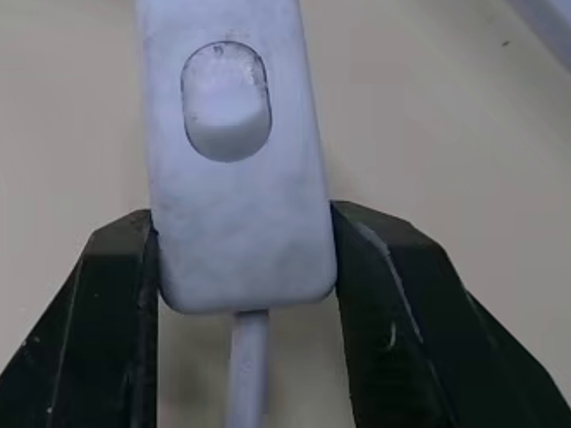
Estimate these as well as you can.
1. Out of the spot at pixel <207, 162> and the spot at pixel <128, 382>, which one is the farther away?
spot at pixel <207, 162>
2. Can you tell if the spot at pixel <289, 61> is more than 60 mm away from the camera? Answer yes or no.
Yes
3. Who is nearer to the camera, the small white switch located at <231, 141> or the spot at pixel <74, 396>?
spot at pixel <74, 396>
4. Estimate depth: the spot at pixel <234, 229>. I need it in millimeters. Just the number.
89
